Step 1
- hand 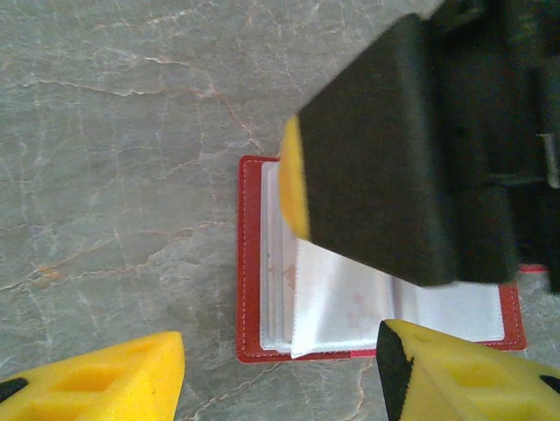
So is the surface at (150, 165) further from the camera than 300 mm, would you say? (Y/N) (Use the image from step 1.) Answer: N
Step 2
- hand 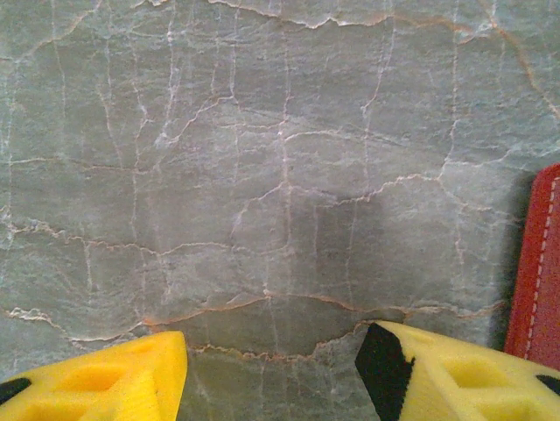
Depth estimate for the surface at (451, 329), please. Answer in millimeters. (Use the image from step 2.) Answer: About 88 mm.
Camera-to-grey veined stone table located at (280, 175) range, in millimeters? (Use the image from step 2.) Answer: Approximately 97 mm.
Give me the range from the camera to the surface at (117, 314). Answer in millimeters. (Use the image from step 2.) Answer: The depth is 102 mm.
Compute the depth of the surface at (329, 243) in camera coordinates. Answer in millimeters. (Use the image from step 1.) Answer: Maybe 89 mm.
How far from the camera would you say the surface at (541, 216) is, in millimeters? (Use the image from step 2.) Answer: Estimated at 83 mm.
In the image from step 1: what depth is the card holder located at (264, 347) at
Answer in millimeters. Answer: Depth: 167 mm.
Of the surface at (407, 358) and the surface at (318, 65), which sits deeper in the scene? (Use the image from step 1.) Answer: The surface at (318, 65) is farther.
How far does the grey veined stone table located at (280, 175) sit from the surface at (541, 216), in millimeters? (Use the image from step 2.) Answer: It comes to 66 mm.
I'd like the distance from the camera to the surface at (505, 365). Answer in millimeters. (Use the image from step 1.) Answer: Close to 66 mm.
